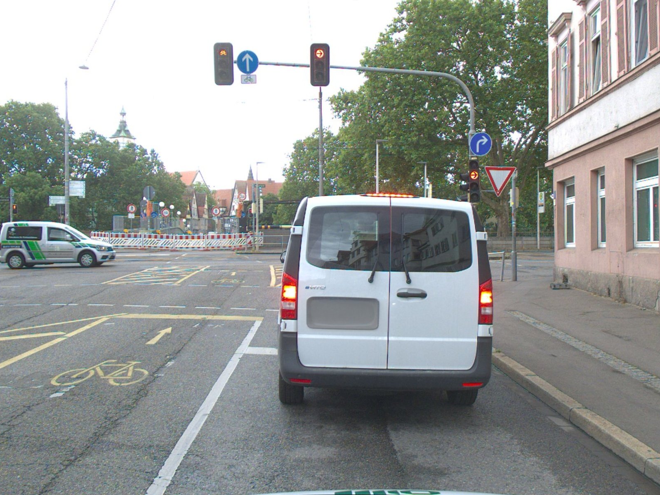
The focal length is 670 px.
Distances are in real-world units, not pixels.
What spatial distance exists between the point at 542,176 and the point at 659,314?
25.1 ft

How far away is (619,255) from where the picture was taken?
13793 mm

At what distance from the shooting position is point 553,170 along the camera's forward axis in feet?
58.4

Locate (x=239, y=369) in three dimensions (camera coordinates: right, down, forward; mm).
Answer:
(-1094, 1398, 8065)

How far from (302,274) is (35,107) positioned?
45426 mm

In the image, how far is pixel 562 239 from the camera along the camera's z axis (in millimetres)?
15895

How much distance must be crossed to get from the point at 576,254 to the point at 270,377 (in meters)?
10.9

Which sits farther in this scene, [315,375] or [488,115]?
[488,115]

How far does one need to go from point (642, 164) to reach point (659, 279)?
243cm

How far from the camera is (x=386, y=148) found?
4187 centimetres

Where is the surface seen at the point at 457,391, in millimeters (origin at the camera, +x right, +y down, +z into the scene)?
(980, 1055, 5099)

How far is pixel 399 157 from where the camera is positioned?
41.7 metres

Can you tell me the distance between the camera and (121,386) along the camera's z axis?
7.06 metres

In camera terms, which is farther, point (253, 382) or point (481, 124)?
point (481, 124)

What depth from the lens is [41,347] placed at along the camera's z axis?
929 centimetres

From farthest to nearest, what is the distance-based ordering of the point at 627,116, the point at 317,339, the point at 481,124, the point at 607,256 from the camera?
the point at 481,124
the point at 607,256
the point at 627,116
the point at 317,339

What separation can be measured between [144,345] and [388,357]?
5537 mm

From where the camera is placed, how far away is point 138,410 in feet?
20.3

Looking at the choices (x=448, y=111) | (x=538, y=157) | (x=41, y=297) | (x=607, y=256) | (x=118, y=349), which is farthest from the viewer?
(x=448, y=111)

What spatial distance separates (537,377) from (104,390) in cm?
464

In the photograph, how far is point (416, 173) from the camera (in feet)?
159

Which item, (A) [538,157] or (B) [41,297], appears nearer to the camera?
(B) [41,297]

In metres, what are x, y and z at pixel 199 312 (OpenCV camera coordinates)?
(-2.66, 1.26, 13.66)
